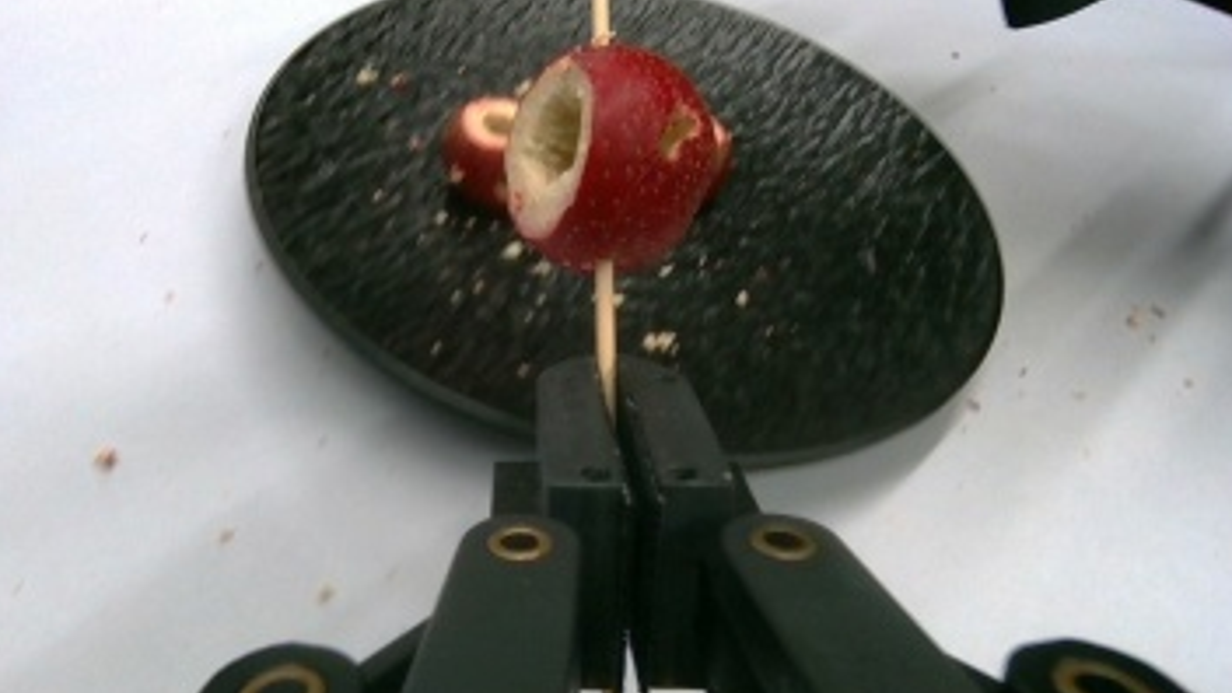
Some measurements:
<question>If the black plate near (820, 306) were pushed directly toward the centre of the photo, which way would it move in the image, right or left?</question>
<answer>left</answer>
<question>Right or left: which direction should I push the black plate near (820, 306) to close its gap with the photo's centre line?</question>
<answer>left</answer>
